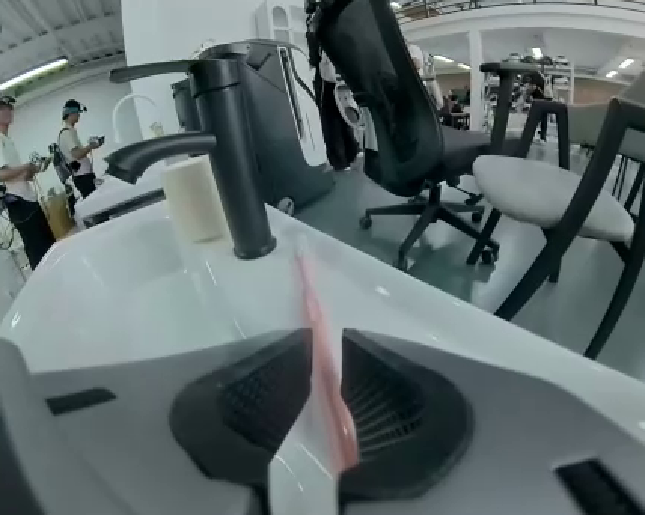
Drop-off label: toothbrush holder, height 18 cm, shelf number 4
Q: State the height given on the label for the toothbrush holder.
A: 18 cm
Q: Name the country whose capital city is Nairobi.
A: Kenya
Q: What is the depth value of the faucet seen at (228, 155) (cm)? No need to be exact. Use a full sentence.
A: The distance from the camera to the faucet seen at (228, 155) comes out to 17 cm.
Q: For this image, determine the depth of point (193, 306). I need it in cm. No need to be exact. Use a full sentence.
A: Point (193, 306) appears at a camera distance of 19 cm.
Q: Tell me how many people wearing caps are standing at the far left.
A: Two people
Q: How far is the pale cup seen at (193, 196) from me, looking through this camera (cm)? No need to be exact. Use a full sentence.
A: The distance from the camera to the pale cup seen at (193, 196) comes out to 23 cm.
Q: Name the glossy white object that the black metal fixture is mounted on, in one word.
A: Sink
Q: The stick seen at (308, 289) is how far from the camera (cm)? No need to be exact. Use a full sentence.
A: The stick seen at (308, 289) appears at a camera distance of 18 cm.
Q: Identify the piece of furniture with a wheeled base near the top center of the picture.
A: It is a black office chair.
